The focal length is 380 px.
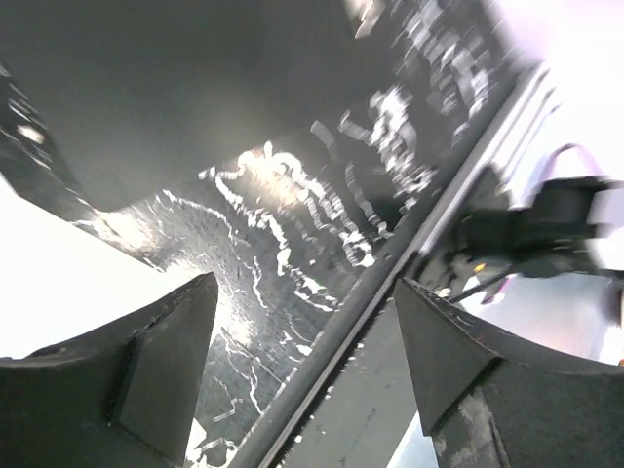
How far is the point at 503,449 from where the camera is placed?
0.234ft

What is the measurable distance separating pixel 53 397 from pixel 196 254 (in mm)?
231

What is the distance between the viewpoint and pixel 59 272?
23.3 centimetres

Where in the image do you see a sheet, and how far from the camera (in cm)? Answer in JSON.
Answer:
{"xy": [58, 283], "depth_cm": 23.2}

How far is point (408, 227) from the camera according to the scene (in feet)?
1.340

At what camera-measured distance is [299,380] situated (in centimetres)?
33.4

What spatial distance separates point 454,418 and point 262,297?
9.15 inches

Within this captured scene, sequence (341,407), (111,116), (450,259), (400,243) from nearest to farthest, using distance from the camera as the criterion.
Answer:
(111,116), (341,407), (400,243), (450,259)

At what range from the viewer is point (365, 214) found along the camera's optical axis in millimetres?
372

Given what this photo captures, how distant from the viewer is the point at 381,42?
38.1 centimetres

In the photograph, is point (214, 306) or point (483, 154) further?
point (483, 154)

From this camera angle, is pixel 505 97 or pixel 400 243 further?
pixel 505 97

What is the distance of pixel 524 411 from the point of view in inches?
2.48

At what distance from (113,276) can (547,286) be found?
58.6cm

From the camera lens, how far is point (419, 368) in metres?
0.121

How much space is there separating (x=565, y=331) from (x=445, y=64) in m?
0.469

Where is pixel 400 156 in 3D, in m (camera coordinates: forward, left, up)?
(0.398, -0.091, 0.085)

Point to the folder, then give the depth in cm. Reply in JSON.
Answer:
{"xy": [196, 88], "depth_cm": 27.8}

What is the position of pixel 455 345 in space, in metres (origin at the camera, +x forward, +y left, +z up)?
(0.092, -0.035, -0.026)
